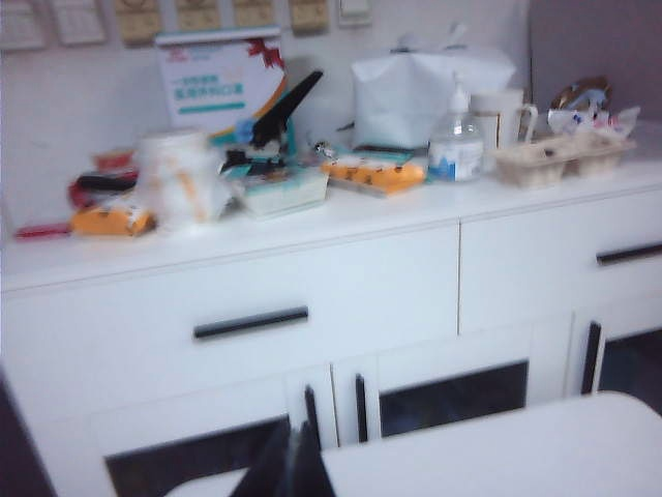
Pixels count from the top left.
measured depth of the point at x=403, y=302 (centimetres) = 66.8
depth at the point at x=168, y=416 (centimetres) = 64.6
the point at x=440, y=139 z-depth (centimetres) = 71.7
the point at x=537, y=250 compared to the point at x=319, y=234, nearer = point at x=319, y=234
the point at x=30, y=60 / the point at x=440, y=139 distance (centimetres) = 89.0
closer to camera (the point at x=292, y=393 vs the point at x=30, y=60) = point at x=292, y=393
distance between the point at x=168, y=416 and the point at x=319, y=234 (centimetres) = 32.8
